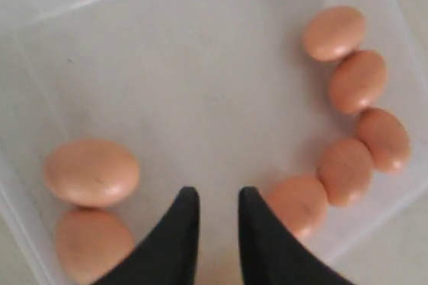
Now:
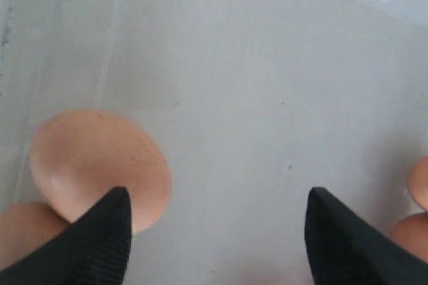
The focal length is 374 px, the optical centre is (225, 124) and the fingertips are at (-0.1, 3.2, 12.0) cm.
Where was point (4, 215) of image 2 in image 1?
[58, 224]
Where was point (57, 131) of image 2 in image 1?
[49, 164]
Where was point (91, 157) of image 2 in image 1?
[75, 166]
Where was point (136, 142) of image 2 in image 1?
[96, 145]
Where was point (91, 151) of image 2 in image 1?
[73, 163]
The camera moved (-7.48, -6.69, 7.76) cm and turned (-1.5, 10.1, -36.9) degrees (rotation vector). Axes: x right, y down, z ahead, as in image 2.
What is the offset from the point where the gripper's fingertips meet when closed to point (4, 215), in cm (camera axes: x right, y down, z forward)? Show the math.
Match in image 1: (58, 224)
Lens distortion: small
Corrected for the turn = (58, 224) rotated by (1.5, -10.1, 36.9) degrees = (-52, 70)
Parallax in y = 70 - 215 = -145 px
Pixels from centre = 70 - 124 = -54 px
Depth = (focal length × move down - pixels from centre × move ahead) / parallax = (374 × (-6.69) - (-54) × 7.76) / (-145) = (-2502.06 - (-419.04)) / (-145) = -2083.02 / (-145) = 14.4 cm
Right of the camera ≈ -8.4 cm
Down from the camera ≈ 3.4 cm
Offset = (right, down, depth) - fingertips = (-8.4, 3.4, 14.4) - (-0.1, 3.2, 12.0) = (-8.3, 0.2, 2.4) cm
Is that point where the fingertips would close? no
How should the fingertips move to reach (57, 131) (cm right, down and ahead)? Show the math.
Match in image 1: (49, 164)
Lens distortion: small
Corrected for the turn = (49, 164) rotated by (1.5, -10.1, 36.9) degrees = (-20, 10)
Parallax in y = 10 - 131 = -121 px
Pixels from centre = 10 - 124 = -114 px
Depth = (focal length × move down - pixels from centre × move ahead) / parallax = (374 × (-6.69) - (-114) × 7.76) / (-121) = (-2502.06 - (-884.64)) / (-121) = -1617.42 / (-121) = 13.4 cm
Right of the camera = (x - centre x) × depth / focal length = (57 - 225) × 13.4 / 374 = -6.0 cm
Down from the camera = (y - centre y) × depth / focal length = (131 - 124) × 13.4 / 374 = 0.3 cm
Offset = (right, down, depth) - fingertips = (-6.0, 0.3, 13.4) - (-0.1, 3.2, 12.0) = (-5.9, -2.9, 1.4) cm
Is that point where the fingertips would close? no
